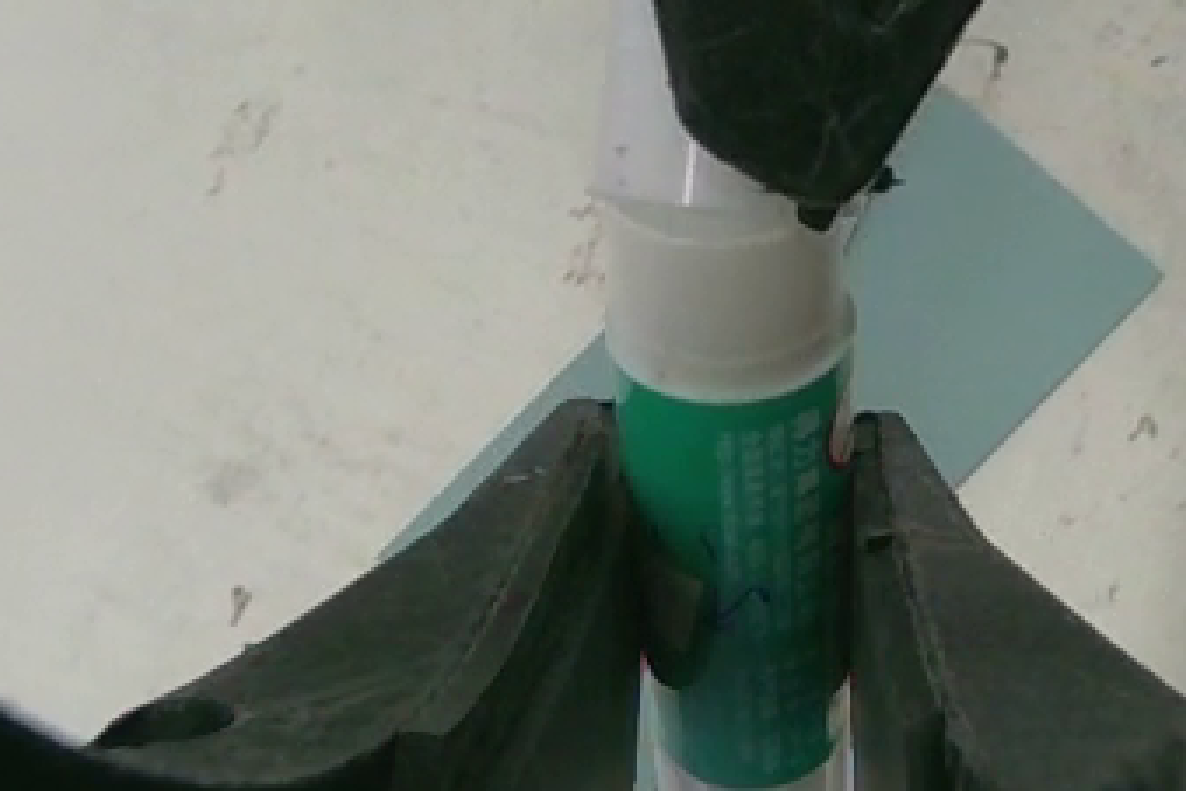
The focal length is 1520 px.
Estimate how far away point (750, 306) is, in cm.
10.9
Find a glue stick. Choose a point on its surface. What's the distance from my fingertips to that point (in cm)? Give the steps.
Where the fingertips would meet: at (740, 443), depth ≈ 14.9 cm
Glue stick: at (722, 271), depth ≈ 10.7 cm
Forward = object depth - fingertip depth = 10.7 - 14.9 = -4.2 cm
Right of the fingertips ≈ 0.0 cm
Down from the fingertips ≈ -1.7 cm
Straight-line distance = √(forward² + right² + down²) = √((-4.2)² + 0.0² + (-1.7)²) = 4.5 cm
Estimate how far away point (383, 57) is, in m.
0.509
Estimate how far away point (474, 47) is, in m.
0.501
